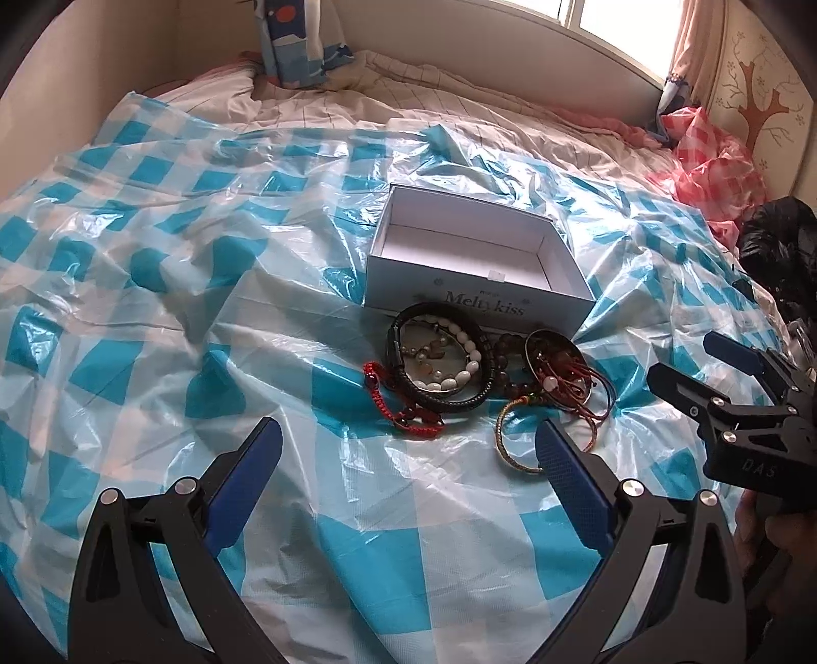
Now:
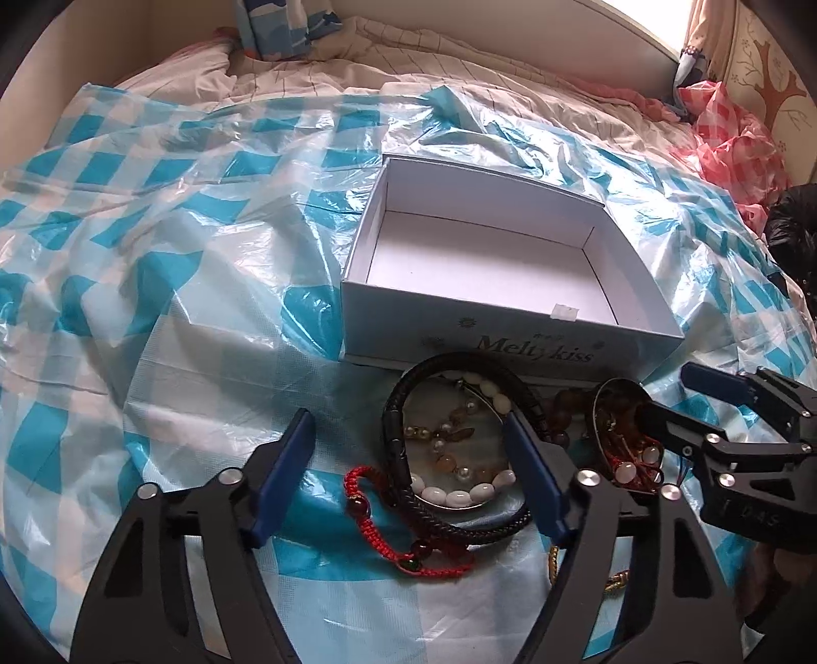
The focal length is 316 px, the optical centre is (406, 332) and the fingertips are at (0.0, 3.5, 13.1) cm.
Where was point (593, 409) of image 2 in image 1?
[525, 344]
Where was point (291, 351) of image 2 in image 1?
[334, 295]
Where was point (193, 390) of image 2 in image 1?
[266, 316]
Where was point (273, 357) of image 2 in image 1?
[324, 297]
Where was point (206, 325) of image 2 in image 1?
[279, 276]
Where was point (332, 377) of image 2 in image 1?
[358, 312]
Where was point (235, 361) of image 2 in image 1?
[298, 298]
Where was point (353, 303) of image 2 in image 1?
[373, 268]
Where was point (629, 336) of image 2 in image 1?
[547, 296]
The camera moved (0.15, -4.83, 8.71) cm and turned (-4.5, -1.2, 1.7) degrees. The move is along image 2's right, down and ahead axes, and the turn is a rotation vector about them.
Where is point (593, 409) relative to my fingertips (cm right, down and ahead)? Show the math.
In image 1: (525, 344)
Lens distortion: too large to triangulate
Estimated depth: about 13.0 cm
Right of the camera: about 9.0 cm
Down from the camera: about 3.7 cm
From the fingertips = (right, down, depth) - fingertips = (9.0, 3.7, 13.0) - (0.0, 3.5, 13.1) = (9.0, 0.2, -0.1) cm
Between the fingers? no
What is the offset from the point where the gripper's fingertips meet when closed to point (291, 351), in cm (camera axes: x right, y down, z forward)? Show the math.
In image 1: (334, 295)
Lens distortion: small
Corrected for the turn = (334, 295) rotated by (4.5, 1.2, -1.7) degrees = (339, 272)
Disparity in y = 272 - 351 = -79 px
Pixels from centre = 272 - 332 = -60 px
Depth = (focal length * move down - pixels from centre * move ahead) / disparity = (316 * (-4.83) - (-60) * 8.71) / (-79) = (-1526.28 - (-522.6)) / (-79) = -1003.68 / (-79) = 12.7 cm
Right of the camera: about -4.9 cm
Down from the camera: about 0.8 cm
From the fingertips = (right, down, depth) - fingertips = (-4.9, 0.8, 12.7) - (0.0, 3.5, 13.1) = (-4.9, -2.7, -0.4) cm
Between the fingers? no
